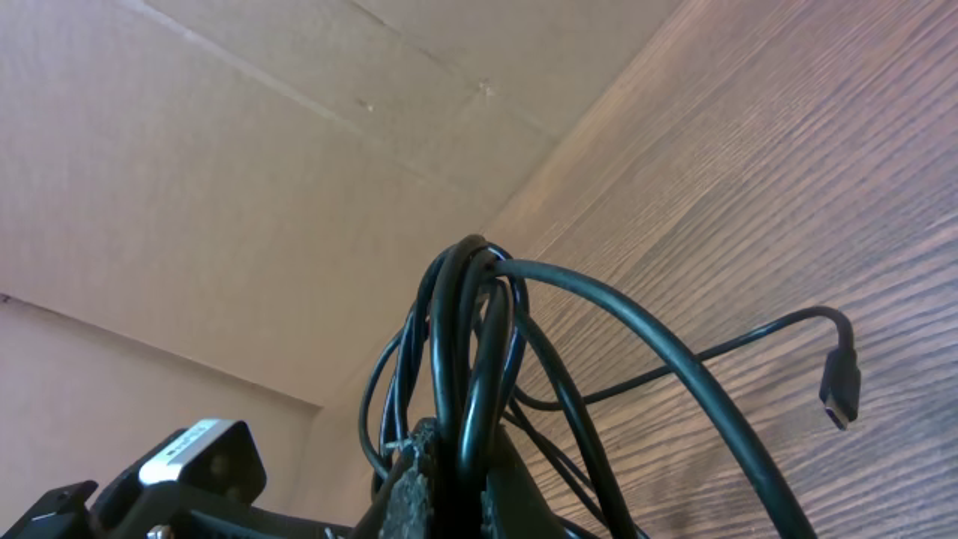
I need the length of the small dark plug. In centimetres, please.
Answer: around 3.8 centimeters
